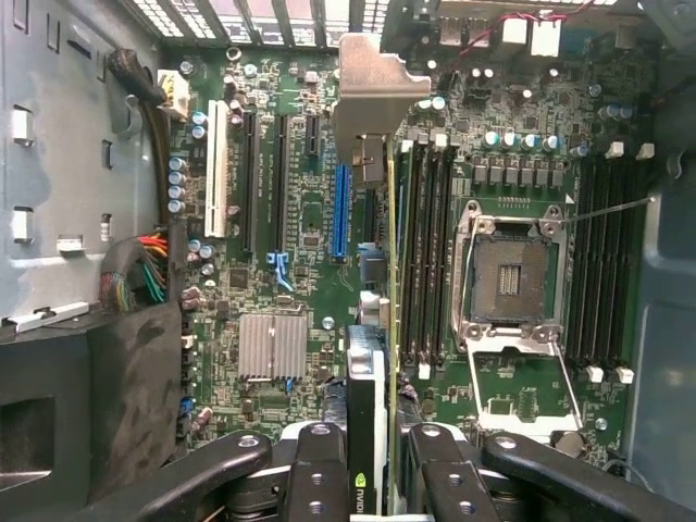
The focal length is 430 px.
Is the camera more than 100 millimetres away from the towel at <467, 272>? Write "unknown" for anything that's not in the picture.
unknown
Point to the green motherboard. Write "unknown" for anything that's not in the picture.
<295, 218>
